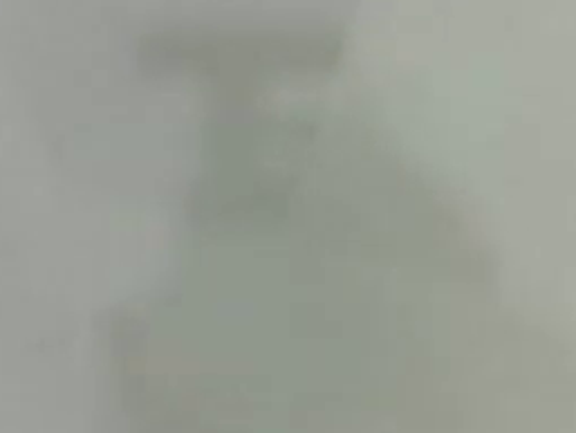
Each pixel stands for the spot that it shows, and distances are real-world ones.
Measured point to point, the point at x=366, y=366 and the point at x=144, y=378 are 9.6 cm apart.
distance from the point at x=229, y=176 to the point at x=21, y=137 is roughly 8.9 cm
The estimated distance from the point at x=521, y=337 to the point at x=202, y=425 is 14.3 cm.
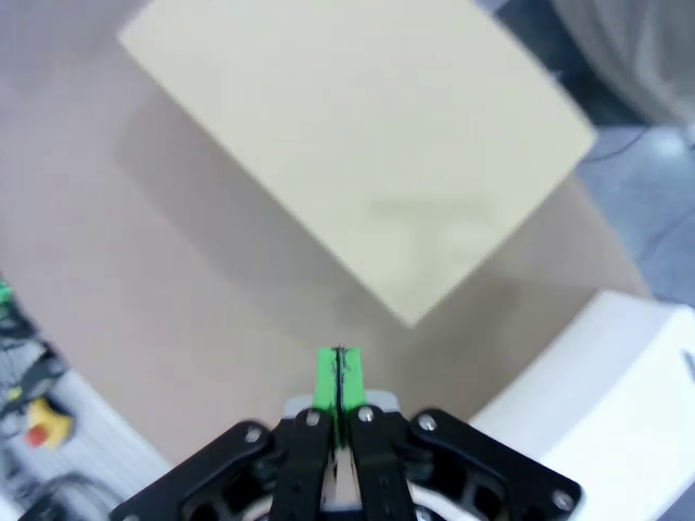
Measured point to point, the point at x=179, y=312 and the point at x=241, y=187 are 15.2 cm apart.
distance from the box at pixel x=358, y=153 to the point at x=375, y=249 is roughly 6.6 cm
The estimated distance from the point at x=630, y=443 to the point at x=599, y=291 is 18.2 cm.
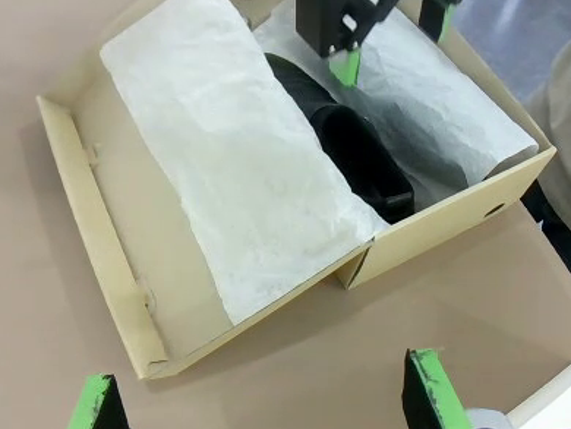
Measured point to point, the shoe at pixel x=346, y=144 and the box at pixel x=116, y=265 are 24.3 cm apart.
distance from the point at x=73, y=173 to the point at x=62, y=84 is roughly 11.4 cm
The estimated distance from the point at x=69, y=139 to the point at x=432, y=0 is 39.6 cm.
